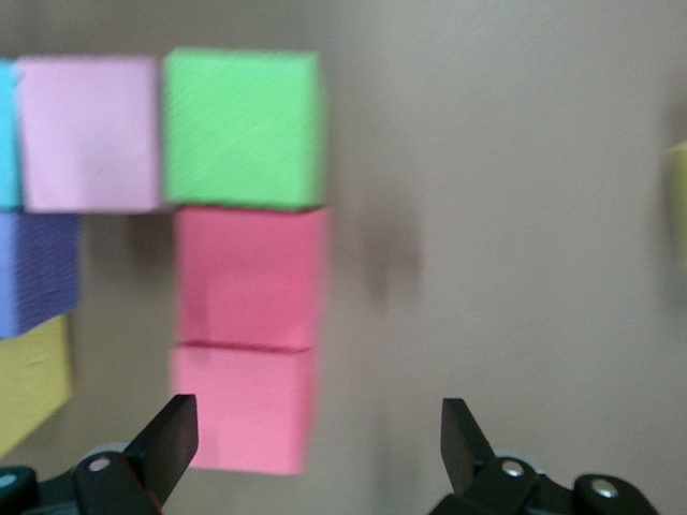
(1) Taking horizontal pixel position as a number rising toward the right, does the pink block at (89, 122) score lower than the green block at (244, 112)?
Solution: yes
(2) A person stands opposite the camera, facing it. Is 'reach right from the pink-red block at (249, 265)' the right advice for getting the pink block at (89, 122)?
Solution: yes
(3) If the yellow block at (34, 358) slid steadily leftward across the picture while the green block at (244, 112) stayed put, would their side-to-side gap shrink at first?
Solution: no
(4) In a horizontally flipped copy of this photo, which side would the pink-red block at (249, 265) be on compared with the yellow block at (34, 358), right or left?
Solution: left
